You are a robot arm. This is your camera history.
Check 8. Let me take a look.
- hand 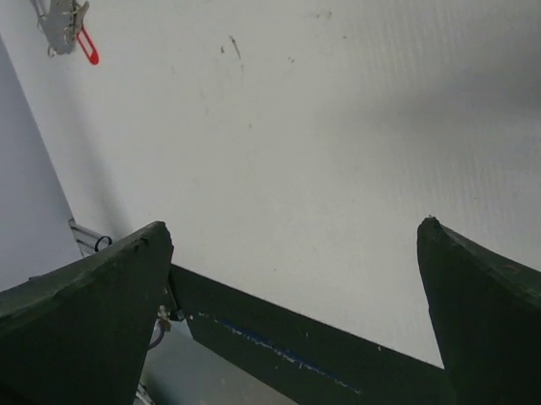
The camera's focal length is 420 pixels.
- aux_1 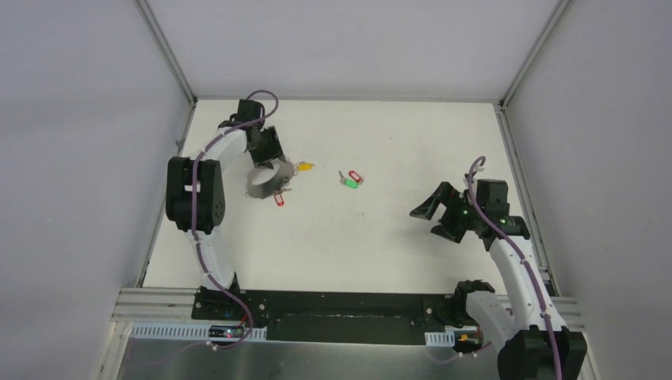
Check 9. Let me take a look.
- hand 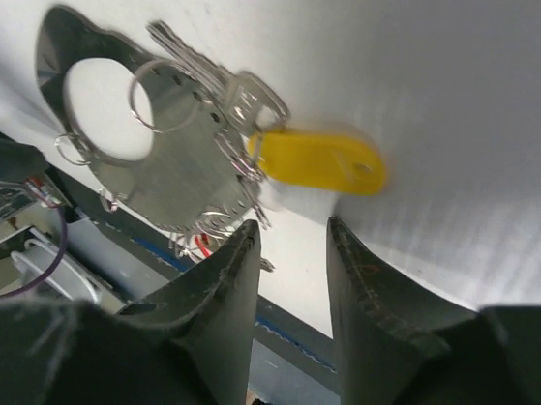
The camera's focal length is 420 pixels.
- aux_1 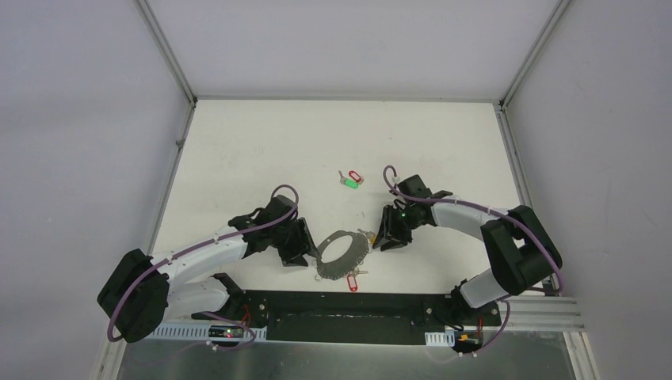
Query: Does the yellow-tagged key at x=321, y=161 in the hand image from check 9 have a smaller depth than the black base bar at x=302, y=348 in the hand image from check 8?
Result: yes
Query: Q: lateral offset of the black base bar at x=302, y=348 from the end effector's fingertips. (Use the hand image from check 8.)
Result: right 6 millimeters
